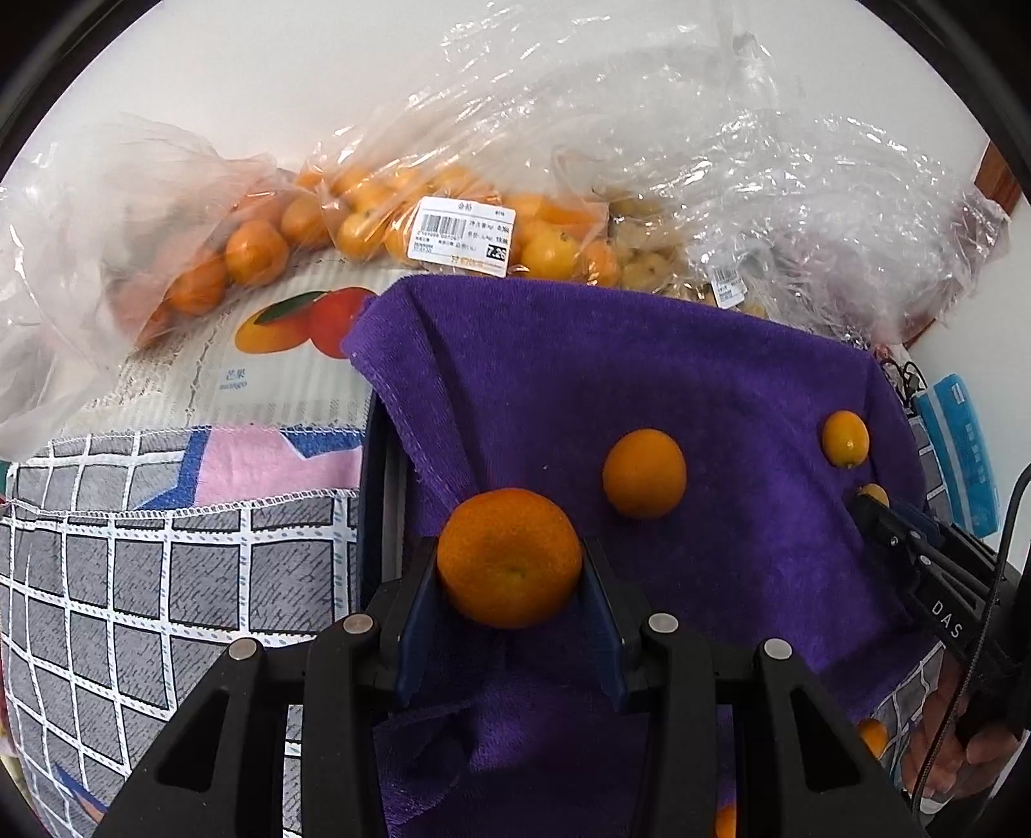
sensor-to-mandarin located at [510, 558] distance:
9 cm
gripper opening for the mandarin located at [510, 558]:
4 cm
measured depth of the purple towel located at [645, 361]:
18 cm
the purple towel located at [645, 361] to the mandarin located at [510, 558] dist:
13 cm
